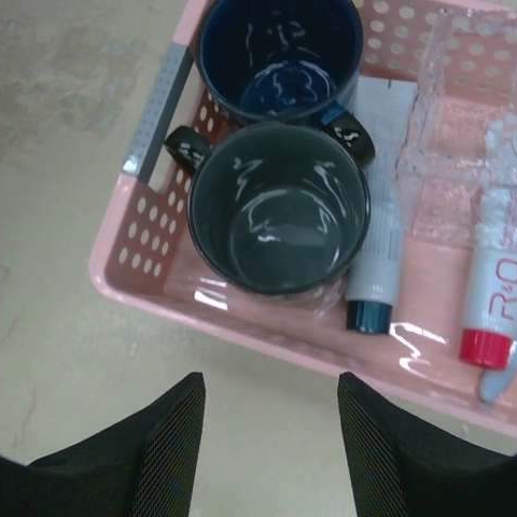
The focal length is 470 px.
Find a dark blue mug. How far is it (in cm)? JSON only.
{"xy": [278, 54], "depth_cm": 29.8}
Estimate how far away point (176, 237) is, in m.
0.312
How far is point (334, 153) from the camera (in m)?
0.240
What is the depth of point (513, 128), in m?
0.223
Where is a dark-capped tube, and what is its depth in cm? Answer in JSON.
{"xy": [376, 270], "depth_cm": 27.9}
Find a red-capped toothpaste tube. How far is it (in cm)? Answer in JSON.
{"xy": [494, 284], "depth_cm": 27.2}
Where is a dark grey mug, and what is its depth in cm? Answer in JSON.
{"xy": [276, 211], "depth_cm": 30.7}
